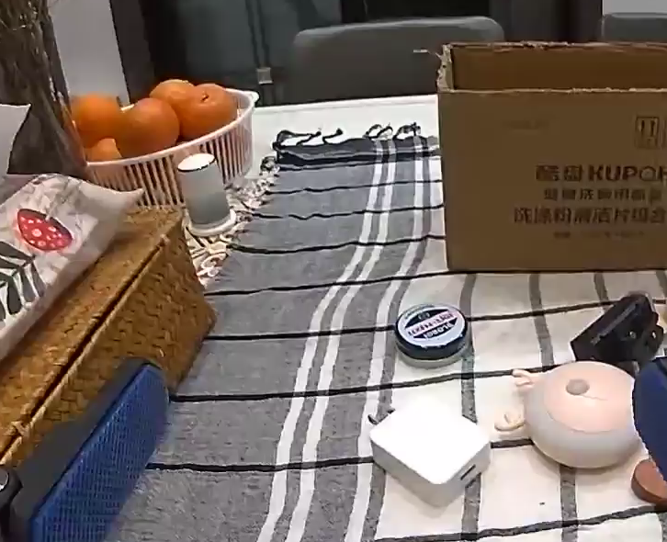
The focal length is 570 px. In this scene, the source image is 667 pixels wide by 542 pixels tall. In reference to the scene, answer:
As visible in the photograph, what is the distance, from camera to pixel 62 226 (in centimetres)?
31.2

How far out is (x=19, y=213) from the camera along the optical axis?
296 millimetres

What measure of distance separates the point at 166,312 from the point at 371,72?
0.636m

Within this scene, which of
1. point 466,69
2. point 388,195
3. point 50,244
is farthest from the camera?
point 388,195

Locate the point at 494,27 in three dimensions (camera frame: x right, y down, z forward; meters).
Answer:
(0.251, -0.384, 0.807)

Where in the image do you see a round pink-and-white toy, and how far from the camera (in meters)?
(586, 413), 0.267 meters

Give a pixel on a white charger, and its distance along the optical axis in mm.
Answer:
(430,447), 282 mm

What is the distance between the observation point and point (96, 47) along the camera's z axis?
1730 millimetres

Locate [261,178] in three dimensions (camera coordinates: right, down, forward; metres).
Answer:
(-0.085, -0.106, 0.652)

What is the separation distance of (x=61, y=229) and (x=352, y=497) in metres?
0.224

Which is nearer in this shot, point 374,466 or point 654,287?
point 374,466

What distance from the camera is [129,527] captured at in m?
0.282

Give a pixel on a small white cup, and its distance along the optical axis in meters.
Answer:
[205, 188], 0.535 meters

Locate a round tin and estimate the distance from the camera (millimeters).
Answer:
[432,335], 361 millimeters

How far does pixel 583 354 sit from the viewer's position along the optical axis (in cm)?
31.8

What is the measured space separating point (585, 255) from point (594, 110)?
0.119 meters

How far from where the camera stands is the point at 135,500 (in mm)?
299

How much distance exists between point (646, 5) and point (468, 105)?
1464 mm

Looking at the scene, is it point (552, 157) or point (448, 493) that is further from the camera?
point (552, 157)

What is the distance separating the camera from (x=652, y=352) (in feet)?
0.962

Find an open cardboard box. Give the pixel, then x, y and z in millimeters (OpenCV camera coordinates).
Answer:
[591,175], at (180, -65, 362)

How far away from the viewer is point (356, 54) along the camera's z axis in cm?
86.6
